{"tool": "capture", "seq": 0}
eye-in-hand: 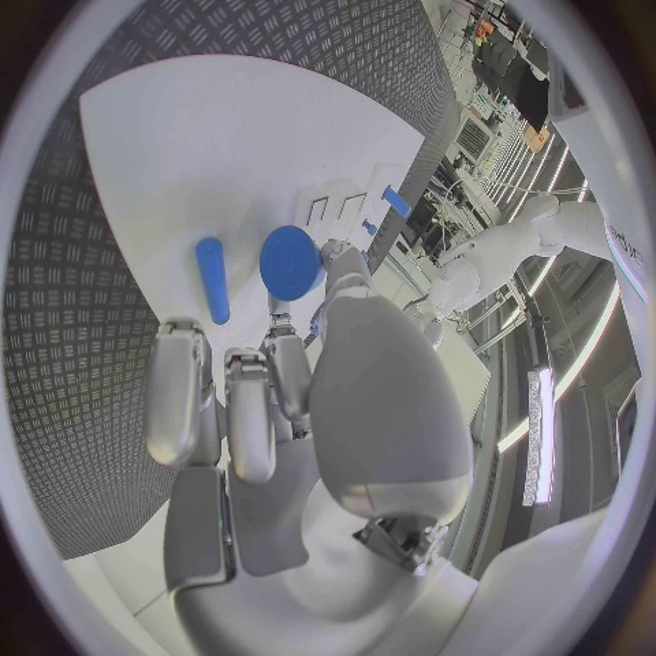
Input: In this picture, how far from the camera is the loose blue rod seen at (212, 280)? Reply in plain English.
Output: The depth of the loose blue rod seen at (212, 280) is 8.8 cm.
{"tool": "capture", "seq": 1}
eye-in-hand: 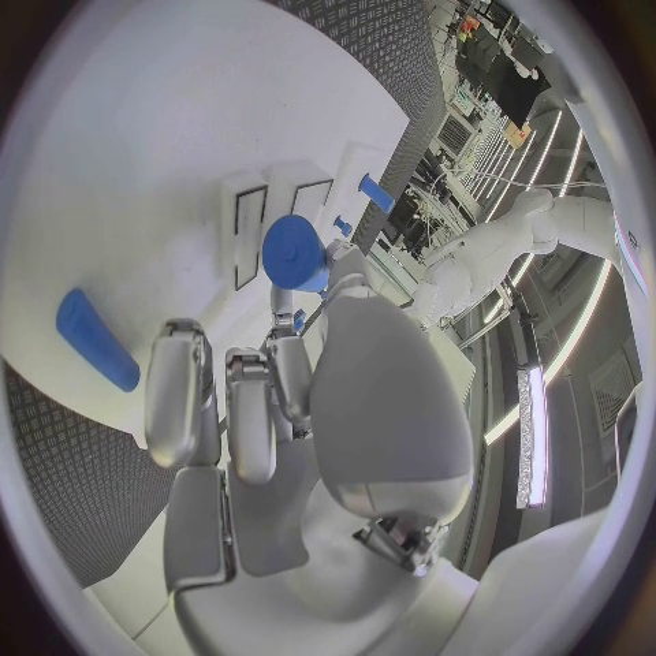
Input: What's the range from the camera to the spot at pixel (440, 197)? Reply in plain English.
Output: The distance from the camera to the spot at pixel (440, 197) is 56.3 cm.
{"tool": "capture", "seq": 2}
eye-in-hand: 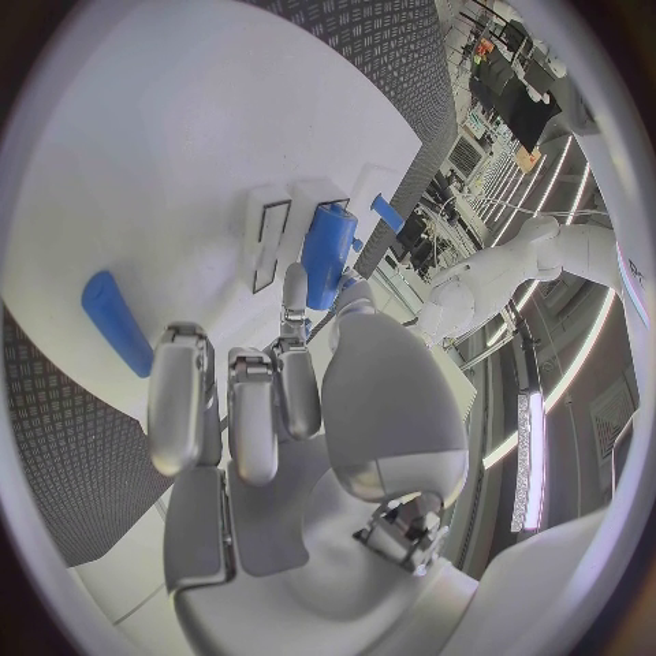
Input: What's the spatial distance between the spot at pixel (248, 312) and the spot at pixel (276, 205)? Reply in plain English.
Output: As the crow flies, the spot at pixel (248, 312) to the spot at pixel (276, 205) is 9.1 cm.
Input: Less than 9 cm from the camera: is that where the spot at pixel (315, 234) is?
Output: no
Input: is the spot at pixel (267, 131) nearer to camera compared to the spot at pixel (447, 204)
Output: yes
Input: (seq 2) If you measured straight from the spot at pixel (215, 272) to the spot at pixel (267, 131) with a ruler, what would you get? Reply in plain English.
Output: From the spot at pixel (215, 272) to the spot at pixel (267, 131) it is 6.7 cm.
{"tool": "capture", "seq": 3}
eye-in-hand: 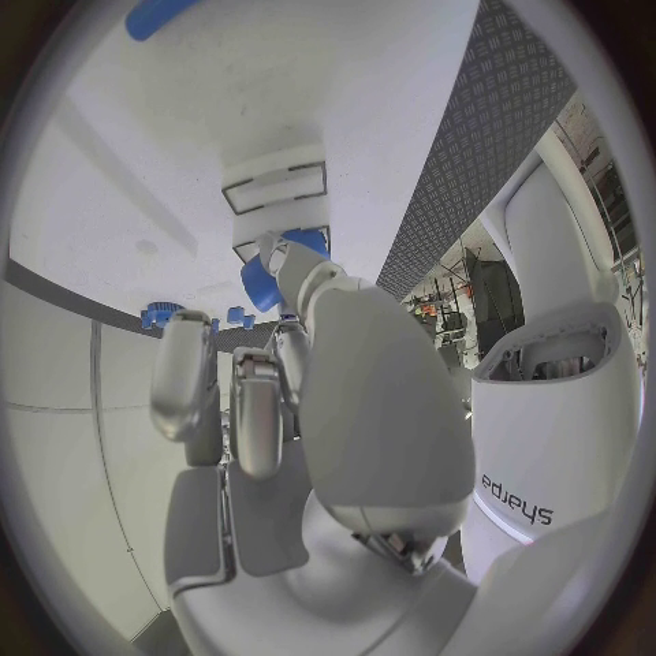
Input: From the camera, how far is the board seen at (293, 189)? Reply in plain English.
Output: Looking through the camera, the board seen at (293, 189) is about 8.8 cm away.
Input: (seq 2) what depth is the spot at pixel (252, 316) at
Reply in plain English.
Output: From where the picture was taken, the spot at pixel (252, 316) is about 16.5 cm away.
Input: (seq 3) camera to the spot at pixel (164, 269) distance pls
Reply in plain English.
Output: The picture puts the spot at pixel (164, 269) at a depth of 13.8 cm.
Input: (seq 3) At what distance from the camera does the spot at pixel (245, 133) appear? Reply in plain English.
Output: From the lens, the spot at pixel (245, 133) is about 6.5 cm away.
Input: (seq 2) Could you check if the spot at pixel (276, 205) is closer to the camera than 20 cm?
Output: yes
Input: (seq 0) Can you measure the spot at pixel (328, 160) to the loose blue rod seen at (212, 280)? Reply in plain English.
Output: The actual distance between the spot at pixel (328, 160) and the loose blue rod seen at (212, 280) is close to 10.9 cm.
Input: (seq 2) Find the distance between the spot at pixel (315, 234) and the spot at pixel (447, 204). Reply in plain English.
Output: The estimated distance from the spot at pixel (447, 204) to the spot at pixel (315, 234) is 72.9 cm.
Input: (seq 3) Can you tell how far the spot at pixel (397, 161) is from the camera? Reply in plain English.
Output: Along the camera's viewing axis, the spot at pixel (397, 161) is 8.9 cm out.
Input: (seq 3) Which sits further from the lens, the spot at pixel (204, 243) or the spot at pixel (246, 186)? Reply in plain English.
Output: Comparing the spot at pixel (246, 186) with the spot at pixel (204, 243), the object at greater depth is the spot at pixel (204, 243).
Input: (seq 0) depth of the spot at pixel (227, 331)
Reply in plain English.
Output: The spot at pixel (227, 331) has a depth from the camera of 15.5 cm.
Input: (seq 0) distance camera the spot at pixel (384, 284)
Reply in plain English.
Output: The z-distance from the camera to the spot at pixel (384, 284) is 130.1 cm.
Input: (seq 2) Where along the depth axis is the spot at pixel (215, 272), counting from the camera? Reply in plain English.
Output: The distance between the lens and the spot at pixel (215, 272) is 9.6 cm.
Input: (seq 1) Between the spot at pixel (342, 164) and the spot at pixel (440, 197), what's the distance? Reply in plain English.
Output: Going straight from the spot at pixel (342, 164) to the spot at pixel (440, 197) covers 68.1 cm.
